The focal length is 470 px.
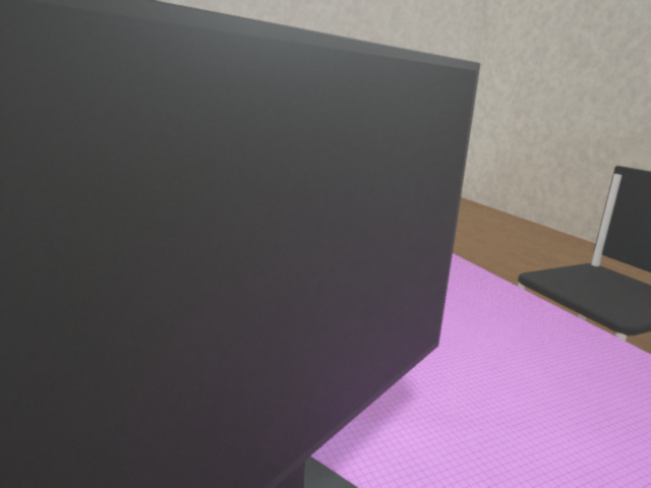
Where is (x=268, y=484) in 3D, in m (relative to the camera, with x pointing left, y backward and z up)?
(0.048, -0.391, -0.202)

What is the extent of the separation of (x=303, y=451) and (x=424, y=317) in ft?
0.746

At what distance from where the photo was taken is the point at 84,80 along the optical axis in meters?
0.203

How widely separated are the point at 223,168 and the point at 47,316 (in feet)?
0.391

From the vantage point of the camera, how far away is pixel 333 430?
0.458 m

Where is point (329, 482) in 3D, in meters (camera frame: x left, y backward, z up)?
(-0.004, -0.533, -0.273)

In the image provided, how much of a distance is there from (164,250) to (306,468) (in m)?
0.401

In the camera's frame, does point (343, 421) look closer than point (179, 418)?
No

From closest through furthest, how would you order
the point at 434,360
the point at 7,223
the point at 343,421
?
the point at 7,223 → the point at 343,421 → the point at 434,360

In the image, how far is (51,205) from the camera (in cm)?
20.4

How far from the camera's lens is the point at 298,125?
31.4 cm

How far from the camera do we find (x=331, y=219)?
36.9cm

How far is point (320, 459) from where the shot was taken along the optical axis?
0.579m

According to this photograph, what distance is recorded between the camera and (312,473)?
54.5cm

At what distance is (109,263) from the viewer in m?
0.232

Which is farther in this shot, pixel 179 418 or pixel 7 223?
pixel 179 418

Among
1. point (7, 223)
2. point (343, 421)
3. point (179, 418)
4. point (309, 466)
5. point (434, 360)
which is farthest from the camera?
point (434, 360)

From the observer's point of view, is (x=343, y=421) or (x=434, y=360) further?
(x=434, y=360)

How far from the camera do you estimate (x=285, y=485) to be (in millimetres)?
431

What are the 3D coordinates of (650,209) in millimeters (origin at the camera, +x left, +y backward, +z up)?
(-1139, -1631, 119)

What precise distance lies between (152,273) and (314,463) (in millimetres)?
402

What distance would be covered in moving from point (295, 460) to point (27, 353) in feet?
0.890

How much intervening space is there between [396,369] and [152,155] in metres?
0.399
